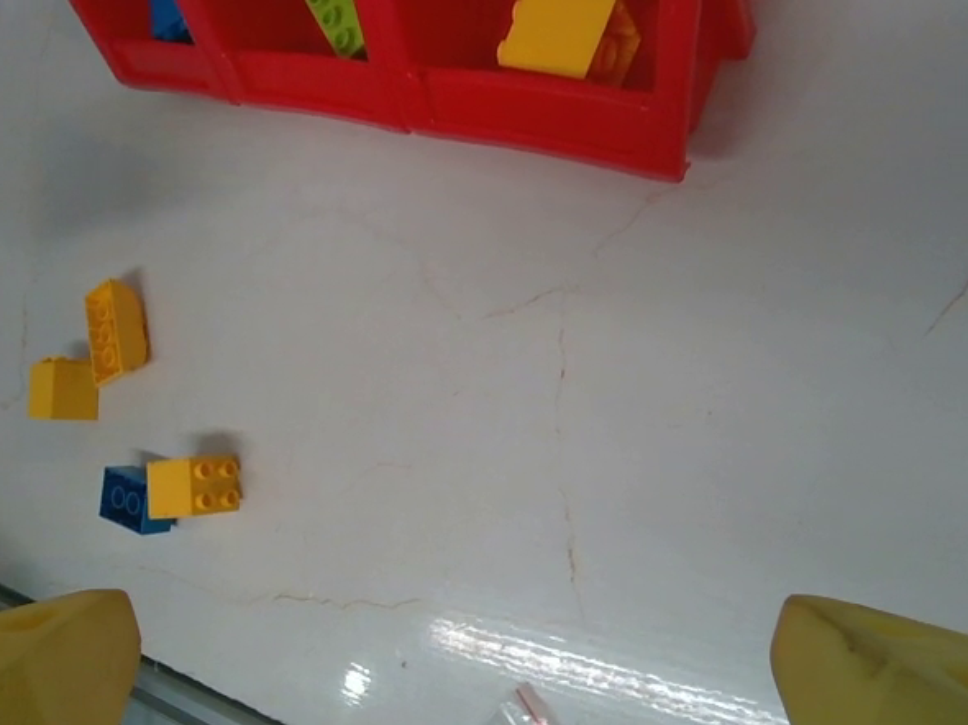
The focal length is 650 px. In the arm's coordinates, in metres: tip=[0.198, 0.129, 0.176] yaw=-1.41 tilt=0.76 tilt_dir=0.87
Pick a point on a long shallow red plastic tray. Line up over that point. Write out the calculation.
Long shallow red plastic tray: pixel (466, 107)
Going straight down, the gripper lands at: (692, 519)
Gap right in the picture ≈ -0.072 m
Gap up in the picture ≈ 0.158 m
Picture right, in the arm's axes = (cos(yaw), sin(yaw)) = (cos(-1.41), sin(-1.41)) = (0.160, -0.987)
Picture up, in the arm's axes = (-sin(yaw), cos(yaw)) = (0.987, 0.160)
Move = gap right × picture right + gap up × picture up = -0.072 × (0.160, -0.987) + 0.158 × (0.987, 0.160) = (0.144, 0.096) m
Target = tip + move = (0.198, 0.129) + (0.144, 0.096) = (0.342, 0.225) m
Distance to move = √(0.144² + 0.096²) = 0.173 m
Lined up before moving (within 0.02 m)? 0.173 ≥ 0.02, so no
